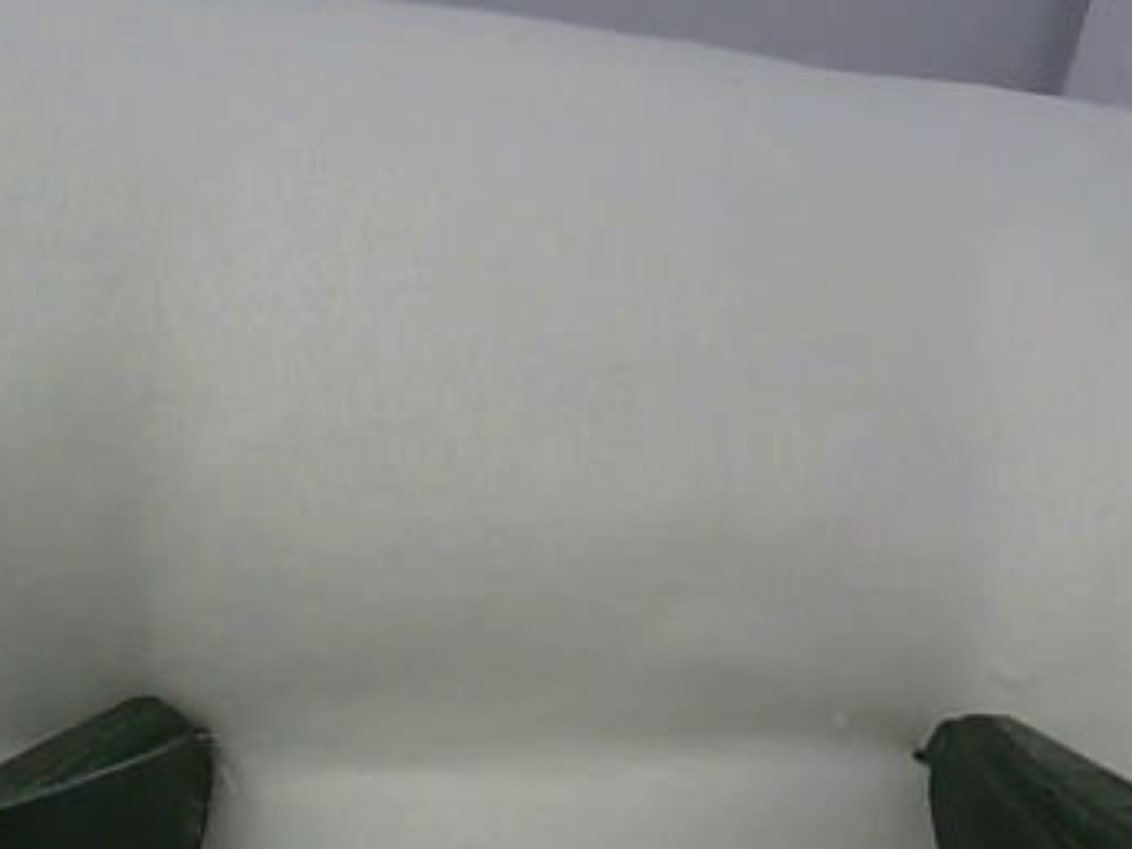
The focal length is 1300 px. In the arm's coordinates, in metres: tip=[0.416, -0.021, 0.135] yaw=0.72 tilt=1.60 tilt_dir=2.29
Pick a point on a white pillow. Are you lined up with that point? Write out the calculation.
White pillow: at (570, 432)
Going straight down, the gripper lands at: (559, 747)
Offset right in the image ≈ -0.001 m
Offset up in the image ≈ 0.016 m
Image right, in the arm's axes = (cos(yaw), sin(yaw)) = (cos(0.72), sin(0.72)) = (0.752, 0.659)
Image up, in the arm's axes = (-sin(yaw), cos(yaw)) = (-0.659, 0.752)
Move = offset right × image right + offset up × image up = -0.001 × (0.752, 0.659) + 0.016 × (-0.659, 0.752) = (-0.011, 0.011) m
New position = tip + move = (0.416, -0.021) + (-0.011, 0.011) = (0.405, -0.010) m
Distance to move = √((-0.011)² + 0.011²) = 0.016 m
Lined up (within 0.02 m)? 0.016 < 0.02, so yes
